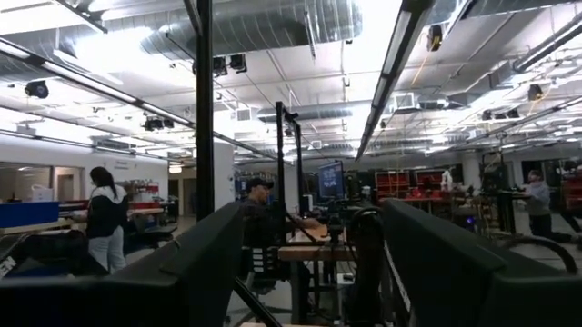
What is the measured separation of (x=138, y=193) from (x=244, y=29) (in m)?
3.804

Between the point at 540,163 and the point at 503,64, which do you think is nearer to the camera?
the point at 503,64

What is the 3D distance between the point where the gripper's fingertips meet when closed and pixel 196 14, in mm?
805

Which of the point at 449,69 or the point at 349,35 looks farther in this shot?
the point at 449,69

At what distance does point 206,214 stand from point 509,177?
5.976 meters

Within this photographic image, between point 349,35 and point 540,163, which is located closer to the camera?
point 349,35

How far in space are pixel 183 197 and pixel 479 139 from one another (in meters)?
5.431

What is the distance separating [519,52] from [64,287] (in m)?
4.963

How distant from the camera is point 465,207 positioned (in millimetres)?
5140

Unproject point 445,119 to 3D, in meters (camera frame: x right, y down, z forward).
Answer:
(2.866, -0.769, 5.399)

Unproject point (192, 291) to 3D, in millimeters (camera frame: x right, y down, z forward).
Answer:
(-20, 27, 60)

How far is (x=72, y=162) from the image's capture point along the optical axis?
5.129 metres

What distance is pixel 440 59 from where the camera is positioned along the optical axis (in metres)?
3.917

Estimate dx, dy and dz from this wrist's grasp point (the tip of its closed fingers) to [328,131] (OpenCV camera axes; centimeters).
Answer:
(71.9, -57.7, 539.4)

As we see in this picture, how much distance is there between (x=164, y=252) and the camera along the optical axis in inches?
2.60

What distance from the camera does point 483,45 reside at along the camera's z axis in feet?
11.798

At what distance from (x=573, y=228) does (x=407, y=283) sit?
622.4 cm

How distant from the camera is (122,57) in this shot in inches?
113.84

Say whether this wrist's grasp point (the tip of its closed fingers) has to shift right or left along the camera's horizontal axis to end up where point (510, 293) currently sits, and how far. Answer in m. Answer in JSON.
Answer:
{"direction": "right", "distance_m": 0.030}

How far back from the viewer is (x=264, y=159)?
217.91 inches

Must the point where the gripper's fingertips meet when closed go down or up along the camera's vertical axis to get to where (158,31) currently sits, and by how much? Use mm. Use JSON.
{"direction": "up", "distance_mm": 1124}

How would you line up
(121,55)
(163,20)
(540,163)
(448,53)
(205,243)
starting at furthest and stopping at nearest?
1. (540,163)
2. (448,53)
3. (121,55)
4. (163,20)
5. (205,243)

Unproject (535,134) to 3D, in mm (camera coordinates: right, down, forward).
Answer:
(4387, -468, 5207)

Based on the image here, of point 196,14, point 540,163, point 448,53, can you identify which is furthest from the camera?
point 540,163

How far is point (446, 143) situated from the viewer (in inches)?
214.11

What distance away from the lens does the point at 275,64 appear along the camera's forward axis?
3.837m

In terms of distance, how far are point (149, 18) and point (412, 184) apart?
475.5 cm
